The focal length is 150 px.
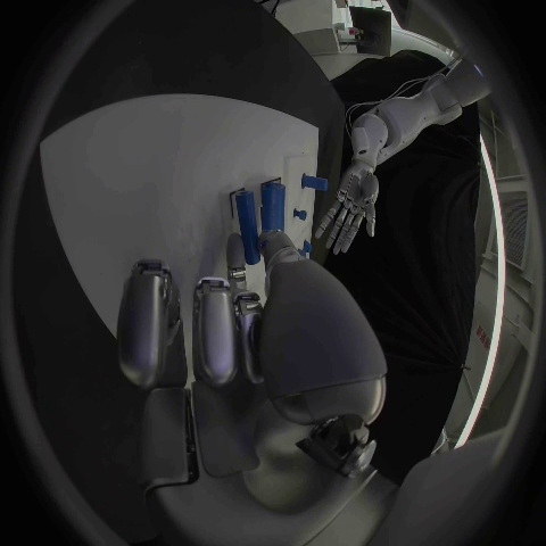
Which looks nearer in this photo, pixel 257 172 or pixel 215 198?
pixel 215 198

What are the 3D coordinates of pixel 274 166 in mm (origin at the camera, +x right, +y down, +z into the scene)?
(6, -92, 150)

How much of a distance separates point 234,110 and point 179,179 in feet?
0.204

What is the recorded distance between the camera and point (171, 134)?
6.2cm

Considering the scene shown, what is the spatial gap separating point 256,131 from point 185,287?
0.120 m

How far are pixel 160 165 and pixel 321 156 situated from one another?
306mm

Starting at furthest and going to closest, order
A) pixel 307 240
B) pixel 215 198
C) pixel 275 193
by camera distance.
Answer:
pixel 307 240 > pixel 275 193 > pixel 215 198

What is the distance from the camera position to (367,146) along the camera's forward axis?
0.261 metres

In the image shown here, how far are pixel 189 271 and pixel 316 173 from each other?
0.885 ft

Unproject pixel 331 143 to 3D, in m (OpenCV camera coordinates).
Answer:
(0.162, -0.268, 0.325)

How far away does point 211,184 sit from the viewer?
0.095m

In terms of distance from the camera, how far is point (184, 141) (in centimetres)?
7.0

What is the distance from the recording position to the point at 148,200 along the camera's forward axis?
0.064 meters

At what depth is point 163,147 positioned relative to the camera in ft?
0.200

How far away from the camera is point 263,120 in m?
0.116

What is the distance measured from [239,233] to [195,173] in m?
0.060

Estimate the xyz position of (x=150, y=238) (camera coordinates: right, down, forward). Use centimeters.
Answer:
(-6.8, -1.6, 7.1)

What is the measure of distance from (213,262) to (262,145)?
0.320 feet

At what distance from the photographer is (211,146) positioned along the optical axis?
0.280ft

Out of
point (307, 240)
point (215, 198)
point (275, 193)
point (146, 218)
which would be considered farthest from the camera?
point (307, 240)

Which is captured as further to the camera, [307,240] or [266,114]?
[307,240]

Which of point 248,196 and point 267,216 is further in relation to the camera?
point 267,216

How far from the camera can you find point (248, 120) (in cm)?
10.3
